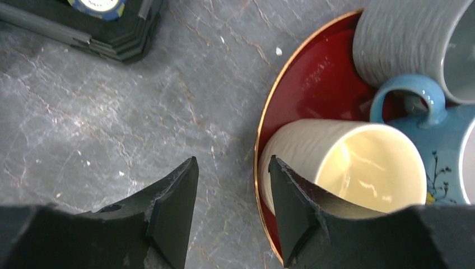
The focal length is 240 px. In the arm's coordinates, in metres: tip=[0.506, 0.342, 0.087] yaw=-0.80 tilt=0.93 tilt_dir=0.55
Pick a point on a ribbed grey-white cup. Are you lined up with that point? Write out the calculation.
Ribbed grey-white cup: at (414, 33)
Spot straight below the gripper: (212, 154)
Offset right in the picture ≈ 0.130 m
Offset up in the picture ≈ 0.090 m
Picture right, in the arm's axes = (cos(yaw), sin(yaw)) = (cos(-0.80), sin(-0.80)) = (0.697, -0.717)
Picture up, in the arm's axes = (-sin(yaw), cos(yaw)) = (0.717, 0.697)
Move = offset right × picture right + offset up × picture up = 0.130 × (0.697, -0.717) + 0.090 × (0.717, 0.697) = (0.155, -0.030) m
Goal = tip + move = (0.506, 0.342) + (0.155, -0.030) = (0.661, 0.312) m
Length of the move = √(0.155² + (-0.030)²) = 0.158 m
Lined up (within 0.02 m)? 0.158 ≥ 0.02, so no
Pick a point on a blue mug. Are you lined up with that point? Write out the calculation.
Blue mug: at (437, 129)
Spot straight below the gripper: (212, 154)
Offset right in the picture ≈ 0.138 m
Offset up in the picture ≈ 0.021 m
Picture right, in the arm's axes = (cos(yaw), sin(yaw)) = (cos(-0.80), sin(-0.80)) = (0.697, -0.717)
Picture up, in the arm's axes = (-sin(yaw), cos(yaw)) = (0.717, 0.697)
Move = offset right × picture right + offset up × picture up = 0.138 × (0.697, -0.717) + 0.021 × (0.717, 0.697) = (0.111, -0.084) m
Goal = tip + move = (0.506, 0.342) + (0.111, -0.084) = (0.617, 0.258) m
Length of the move = √(0.111² + (-0.084)²) = 0.139 m
Lined up (within 0.02 m)? 0.139 ≥ 0.02, so no
